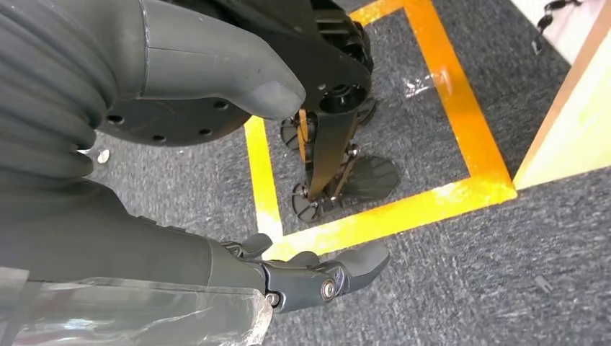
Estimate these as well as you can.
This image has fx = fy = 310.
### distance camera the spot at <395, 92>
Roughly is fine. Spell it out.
Thirty inches.

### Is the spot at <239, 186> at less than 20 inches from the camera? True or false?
False.

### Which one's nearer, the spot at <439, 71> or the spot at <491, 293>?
The spot at <491, 293>.

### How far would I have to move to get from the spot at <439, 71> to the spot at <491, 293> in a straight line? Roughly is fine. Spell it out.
Nineteen inches.

